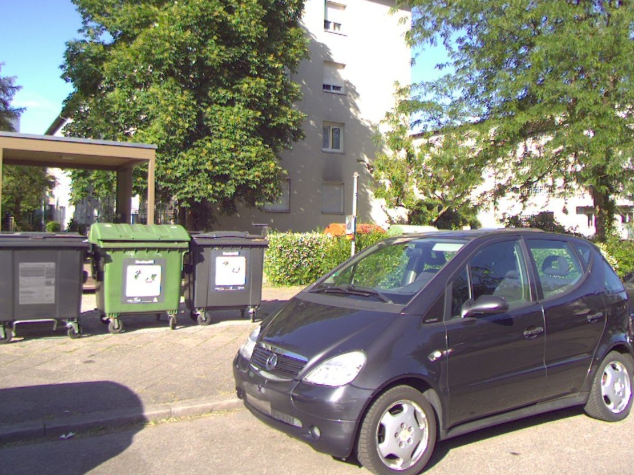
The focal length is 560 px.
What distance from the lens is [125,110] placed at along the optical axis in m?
17.7

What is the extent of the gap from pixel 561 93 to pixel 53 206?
64773mm

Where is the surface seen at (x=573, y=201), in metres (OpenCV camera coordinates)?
(23.24, -3.19, 52.71)

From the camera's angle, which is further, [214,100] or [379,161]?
[379,161]

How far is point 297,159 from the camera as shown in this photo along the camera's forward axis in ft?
84.6

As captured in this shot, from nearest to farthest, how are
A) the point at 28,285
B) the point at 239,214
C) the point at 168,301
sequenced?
the point at 28,285, the point at 168,301, the point at 239,214

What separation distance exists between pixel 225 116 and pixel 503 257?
46.7 ft

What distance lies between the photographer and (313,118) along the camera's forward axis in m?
26.2

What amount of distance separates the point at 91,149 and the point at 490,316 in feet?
33.2

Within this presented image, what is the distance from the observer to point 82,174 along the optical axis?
1888 centimetres

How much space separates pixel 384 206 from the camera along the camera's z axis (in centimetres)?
2862

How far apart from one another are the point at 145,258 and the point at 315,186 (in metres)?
19.1

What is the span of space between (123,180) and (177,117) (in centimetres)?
334

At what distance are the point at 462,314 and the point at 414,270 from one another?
1557mm

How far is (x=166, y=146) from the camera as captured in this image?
68.4 feet

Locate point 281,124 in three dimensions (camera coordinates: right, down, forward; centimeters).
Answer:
(-134, -402, 2072)

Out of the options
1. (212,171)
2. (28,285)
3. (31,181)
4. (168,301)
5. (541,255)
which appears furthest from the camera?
(31,181)

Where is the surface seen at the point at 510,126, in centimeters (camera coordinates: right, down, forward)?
(570, -318, 1696)

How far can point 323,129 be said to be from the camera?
1058 inches

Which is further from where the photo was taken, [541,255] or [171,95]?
[171,95]

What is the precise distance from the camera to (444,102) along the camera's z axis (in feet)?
52.5

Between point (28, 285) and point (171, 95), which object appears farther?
point (171, 95)

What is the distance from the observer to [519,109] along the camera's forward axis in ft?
51.6
